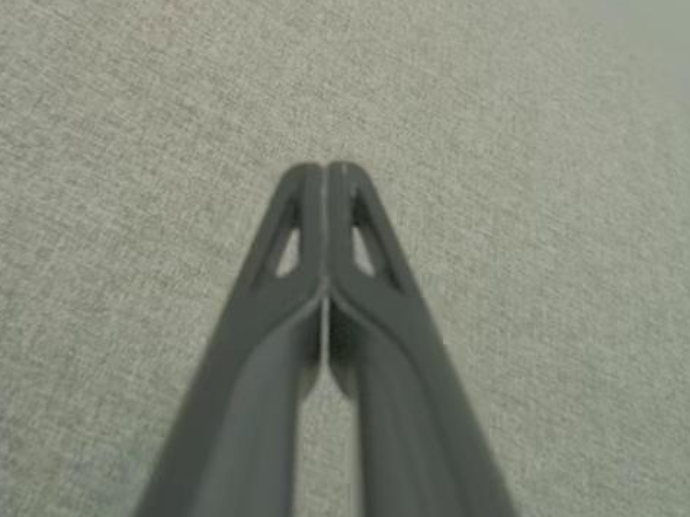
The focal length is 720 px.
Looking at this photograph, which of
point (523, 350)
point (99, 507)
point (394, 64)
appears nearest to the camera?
point (99, 507)

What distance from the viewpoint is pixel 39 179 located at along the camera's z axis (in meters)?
0.16

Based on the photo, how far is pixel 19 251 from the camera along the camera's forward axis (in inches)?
6.00

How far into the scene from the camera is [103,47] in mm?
186

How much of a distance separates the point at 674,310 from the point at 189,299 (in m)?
0.19

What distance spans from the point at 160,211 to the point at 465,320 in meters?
0.09

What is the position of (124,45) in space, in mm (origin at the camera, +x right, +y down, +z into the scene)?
(-62, -60, 190)

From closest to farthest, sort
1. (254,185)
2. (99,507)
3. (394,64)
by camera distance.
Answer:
(99,507), (254,185), (394,64)

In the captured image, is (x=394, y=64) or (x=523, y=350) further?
(x=394, y=64)

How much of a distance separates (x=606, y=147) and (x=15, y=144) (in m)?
0.24

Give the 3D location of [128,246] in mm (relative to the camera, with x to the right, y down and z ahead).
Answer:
(-51, -3, 167)

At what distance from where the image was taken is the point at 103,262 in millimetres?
162

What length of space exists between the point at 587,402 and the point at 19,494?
0.527ft

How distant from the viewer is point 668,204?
31.2 cm

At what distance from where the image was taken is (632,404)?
236 millimetres

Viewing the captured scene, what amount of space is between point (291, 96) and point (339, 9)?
5.7 cm

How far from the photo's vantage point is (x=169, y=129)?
187mm

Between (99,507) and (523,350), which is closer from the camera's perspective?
(99,507)

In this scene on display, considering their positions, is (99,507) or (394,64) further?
(394,64)

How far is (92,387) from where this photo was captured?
15.1cm

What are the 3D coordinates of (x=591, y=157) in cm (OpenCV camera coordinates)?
(10.3, -4.2, 29.6)

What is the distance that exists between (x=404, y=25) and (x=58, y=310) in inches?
7.07

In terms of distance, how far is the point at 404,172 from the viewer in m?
0.23
